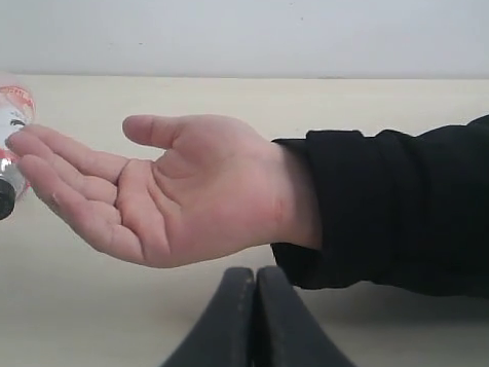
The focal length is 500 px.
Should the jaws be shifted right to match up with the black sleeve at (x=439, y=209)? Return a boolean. true
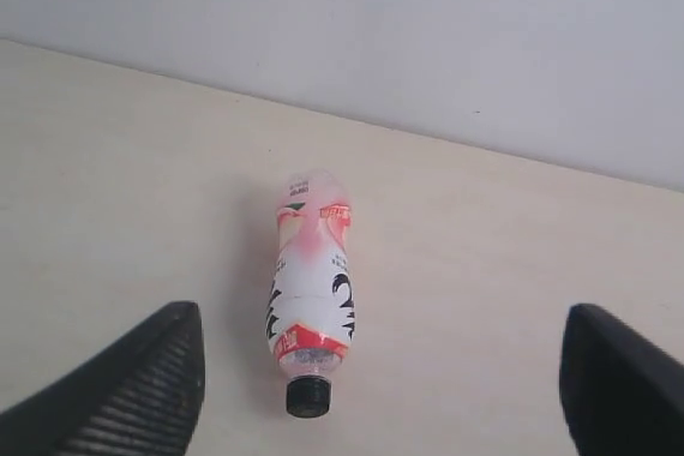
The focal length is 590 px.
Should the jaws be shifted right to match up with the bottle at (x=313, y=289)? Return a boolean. false
